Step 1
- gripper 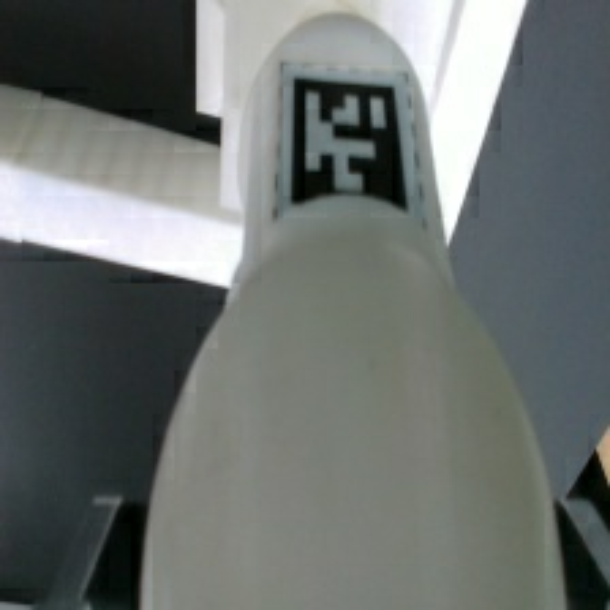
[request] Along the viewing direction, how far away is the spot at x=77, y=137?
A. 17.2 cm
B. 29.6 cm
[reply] A.
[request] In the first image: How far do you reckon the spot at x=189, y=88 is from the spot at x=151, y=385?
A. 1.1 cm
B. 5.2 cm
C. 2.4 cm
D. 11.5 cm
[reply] D.
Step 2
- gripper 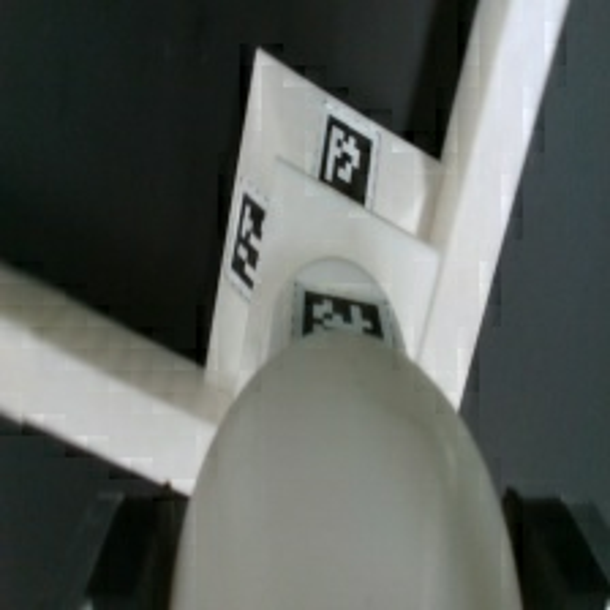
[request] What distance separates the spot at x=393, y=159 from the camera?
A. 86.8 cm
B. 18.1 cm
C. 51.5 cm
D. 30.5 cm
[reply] B.
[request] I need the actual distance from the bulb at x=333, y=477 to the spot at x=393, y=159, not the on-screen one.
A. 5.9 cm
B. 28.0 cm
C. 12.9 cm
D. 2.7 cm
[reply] C.
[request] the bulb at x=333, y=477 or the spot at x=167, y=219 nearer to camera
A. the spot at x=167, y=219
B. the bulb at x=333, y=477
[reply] B.
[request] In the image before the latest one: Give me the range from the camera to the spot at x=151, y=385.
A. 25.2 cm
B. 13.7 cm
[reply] A.
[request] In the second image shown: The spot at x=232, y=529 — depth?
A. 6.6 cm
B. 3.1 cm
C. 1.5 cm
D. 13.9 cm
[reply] A.
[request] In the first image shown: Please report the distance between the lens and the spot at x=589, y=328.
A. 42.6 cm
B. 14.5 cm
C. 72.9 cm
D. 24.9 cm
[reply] D.
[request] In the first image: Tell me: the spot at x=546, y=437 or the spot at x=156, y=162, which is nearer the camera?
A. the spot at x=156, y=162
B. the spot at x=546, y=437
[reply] A.
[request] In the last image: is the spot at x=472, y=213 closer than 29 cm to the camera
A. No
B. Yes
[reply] B.
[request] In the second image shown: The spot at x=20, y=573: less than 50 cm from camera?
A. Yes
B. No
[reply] A.
